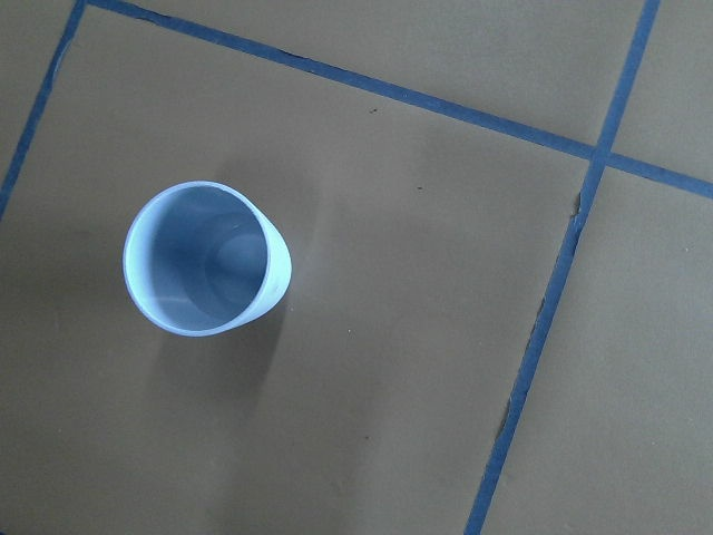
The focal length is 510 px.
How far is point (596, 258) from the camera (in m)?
0.347
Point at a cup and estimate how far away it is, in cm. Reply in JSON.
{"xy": [206, 261], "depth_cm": 35.1}
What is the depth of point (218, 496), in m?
0.356
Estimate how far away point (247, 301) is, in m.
0.359
